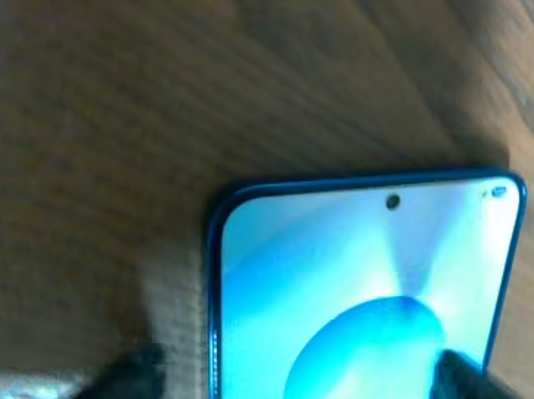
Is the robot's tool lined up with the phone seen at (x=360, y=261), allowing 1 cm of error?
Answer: Nope.
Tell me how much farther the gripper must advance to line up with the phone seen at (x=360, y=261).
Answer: I'd say 17 mm.
